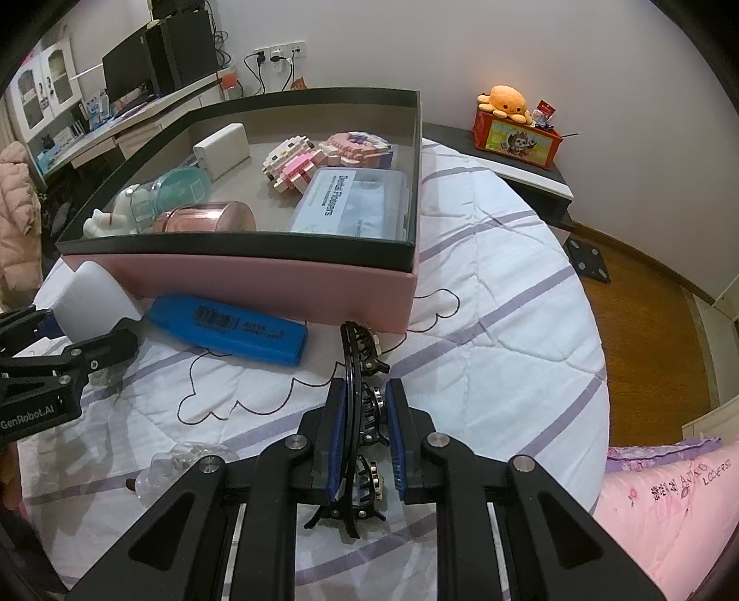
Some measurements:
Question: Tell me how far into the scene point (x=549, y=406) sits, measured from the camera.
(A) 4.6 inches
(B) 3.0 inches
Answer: (A)

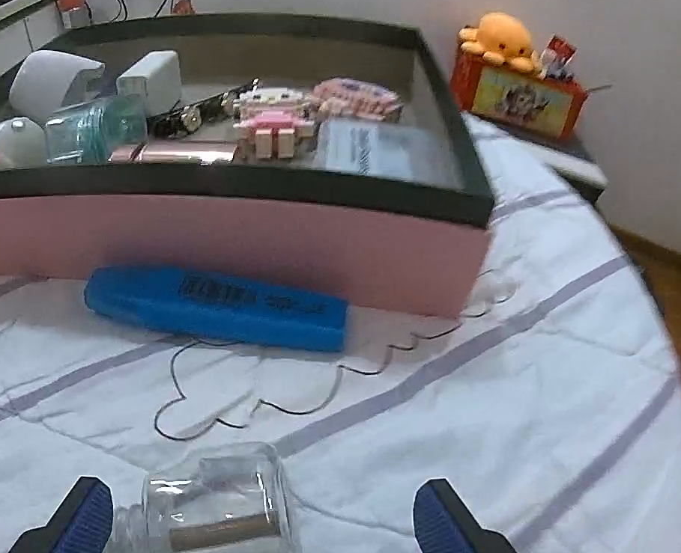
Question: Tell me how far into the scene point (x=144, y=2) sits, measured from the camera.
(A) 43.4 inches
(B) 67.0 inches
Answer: (A)

